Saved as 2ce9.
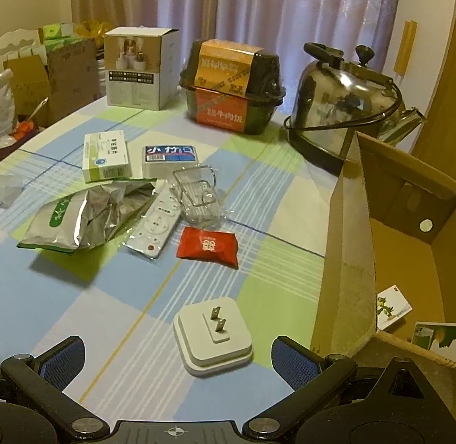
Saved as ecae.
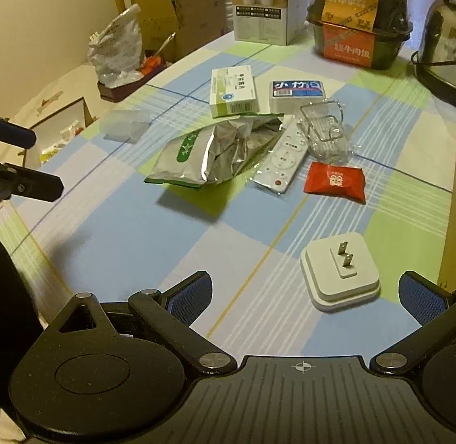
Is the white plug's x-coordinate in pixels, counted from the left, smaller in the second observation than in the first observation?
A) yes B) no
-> B
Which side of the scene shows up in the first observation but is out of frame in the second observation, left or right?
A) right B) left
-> A
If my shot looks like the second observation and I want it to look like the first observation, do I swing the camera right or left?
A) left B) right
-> B
